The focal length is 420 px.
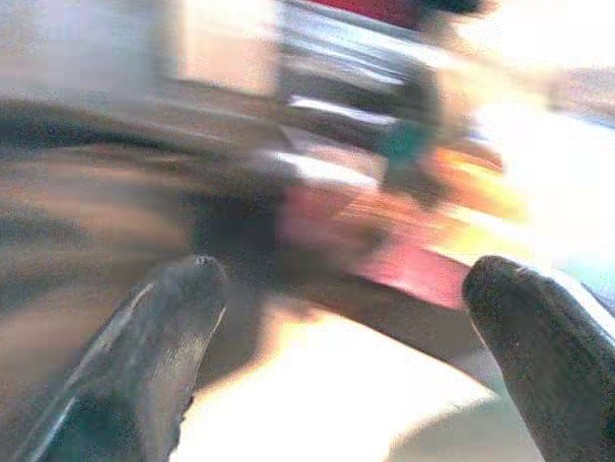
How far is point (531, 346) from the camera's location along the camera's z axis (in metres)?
0.08

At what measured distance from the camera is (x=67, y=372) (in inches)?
2.47

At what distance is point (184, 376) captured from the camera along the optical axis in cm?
8.2

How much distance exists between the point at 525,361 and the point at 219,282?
67mm

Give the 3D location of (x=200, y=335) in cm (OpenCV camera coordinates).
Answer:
(-2.3, 2.3, 9.1)

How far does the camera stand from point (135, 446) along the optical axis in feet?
0.21

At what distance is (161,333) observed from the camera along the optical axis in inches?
2.75

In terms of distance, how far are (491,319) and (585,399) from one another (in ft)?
0.10

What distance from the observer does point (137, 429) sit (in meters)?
0.06

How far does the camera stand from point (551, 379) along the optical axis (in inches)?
2.77

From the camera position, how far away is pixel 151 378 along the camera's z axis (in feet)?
0.22

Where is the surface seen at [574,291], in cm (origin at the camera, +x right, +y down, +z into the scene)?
(4.7, 1.1, 7.2)

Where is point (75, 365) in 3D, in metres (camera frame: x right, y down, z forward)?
(-0.035, 0.020, 0.063)

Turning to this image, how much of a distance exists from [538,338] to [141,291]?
7.2cm

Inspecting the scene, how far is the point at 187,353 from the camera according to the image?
8.2 cm
